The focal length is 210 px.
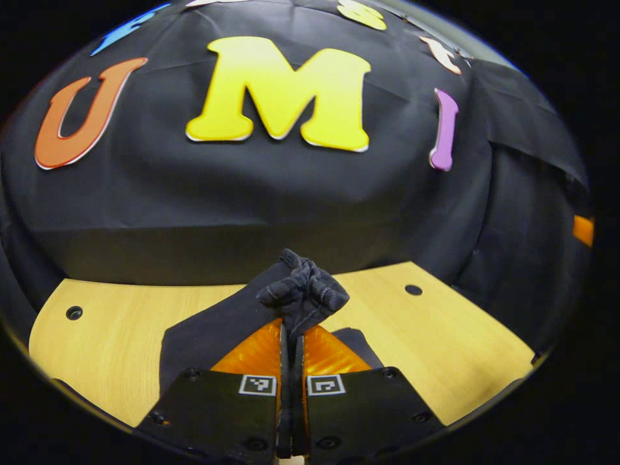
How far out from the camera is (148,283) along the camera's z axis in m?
0.34

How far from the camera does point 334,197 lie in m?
0.40

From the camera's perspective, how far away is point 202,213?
314 mm

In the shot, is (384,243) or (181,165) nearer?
(181,165)

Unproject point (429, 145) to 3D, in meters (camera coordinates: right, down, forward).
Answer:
(0.312, -0.254, 0.427)

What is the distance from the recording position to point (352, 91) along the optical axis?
0.976 ft

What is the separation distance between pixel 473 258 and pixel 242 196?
97.7 cm

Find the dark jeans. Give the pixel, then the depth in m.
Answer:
(303,294), 0.127 m

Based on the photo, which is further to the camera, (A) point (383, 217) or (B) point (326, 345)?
(A) point (383, 217)

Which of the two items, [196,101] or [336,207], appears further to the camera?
[336,207]

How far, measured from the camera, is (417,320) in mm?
377

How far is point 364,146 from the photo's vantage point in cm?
36.7

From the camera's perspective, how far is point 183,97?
0.21 meters

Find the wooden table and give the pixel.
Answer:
[103,335]

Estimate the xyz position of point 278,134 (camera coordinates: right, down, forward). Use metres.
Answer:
(-0.048, -0.182, 0.300)

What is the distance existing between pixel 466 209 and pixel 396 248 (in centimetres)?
40.2

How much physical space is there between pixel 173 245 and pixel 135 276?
0.476 feet

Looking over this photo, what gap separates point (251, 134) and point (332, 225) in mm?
260

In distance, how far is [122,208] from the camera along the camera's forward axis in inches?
9.57
